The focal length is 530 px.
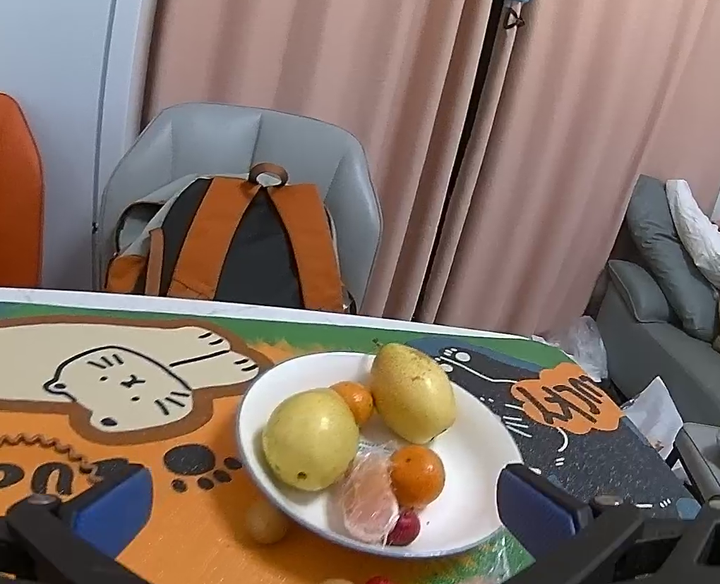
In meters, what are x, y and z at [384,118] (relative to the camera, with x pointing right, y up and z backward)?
(0.079, 0.538, -1.561)

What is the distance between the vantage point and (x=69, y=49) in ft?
2.79

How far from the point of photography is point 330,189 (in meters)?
0.89

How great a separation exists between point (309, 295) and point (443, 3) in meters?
1.16

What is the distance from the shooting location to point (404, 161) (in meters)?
1.63

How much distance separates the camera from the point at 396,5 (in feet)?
4.62

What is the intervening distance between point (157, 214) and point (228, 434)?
0.51 metres

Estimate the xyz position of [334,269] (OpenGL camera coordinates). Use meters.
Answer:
(-0.038, 0.034, -0.801)

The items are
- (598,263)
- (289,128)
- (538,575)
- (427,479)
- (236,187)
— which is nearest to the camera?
(538,575)

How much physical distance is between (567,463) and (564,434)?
0.05 meters

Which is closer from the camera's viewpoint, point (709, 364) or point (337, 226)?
point (337, 226)

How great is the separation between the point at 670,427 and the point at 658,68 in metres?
1.35

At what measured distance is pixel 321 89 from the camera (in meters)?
1.47

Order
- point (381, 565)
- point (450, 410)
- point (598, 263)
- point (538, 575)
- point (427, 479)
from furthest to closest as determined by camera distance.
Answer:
point (598, 263), point (450, 410), point (427, 479), point (381, 565), point (538, 575)

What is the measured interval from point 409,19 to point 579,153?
795 millimetres

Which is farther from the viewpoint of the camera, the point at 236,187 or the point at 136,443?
the point at 236,187

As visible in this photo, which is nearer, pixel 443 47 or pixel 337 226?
pixel 337 226

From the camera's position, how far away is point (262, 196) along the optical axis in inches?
32.51

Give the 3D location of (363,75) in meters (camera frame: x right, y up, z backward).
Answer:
(0.018, 0.652, -1.482)

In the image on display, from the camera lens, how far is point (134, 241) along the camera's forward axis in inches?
29.92

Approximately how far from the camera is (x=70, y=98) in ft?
2.93

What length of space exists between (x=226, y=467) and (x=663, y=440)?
1.59m

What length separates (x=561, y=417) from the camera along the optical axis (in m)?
0.50
